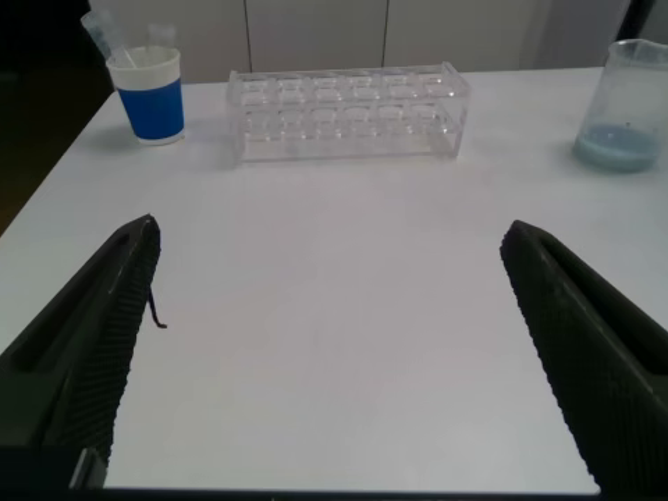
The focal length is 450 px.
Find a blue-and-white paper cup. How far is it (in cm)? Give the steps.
Location: (149, 84)
Endpoints: (142, 48), (149, 144)
Size in the image = sqrt((149 - 142)^2 + (144 - 48)^2) = 96 px
Real size ≈ 10.5 cm
Distance from the camera = focal length * real size / size in the image = 450 * 10.5 / 96 = 49.2 cm
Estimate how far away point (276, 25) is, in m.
1.249
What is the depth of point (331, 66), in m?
1.328
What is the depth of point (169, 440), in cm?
25.6
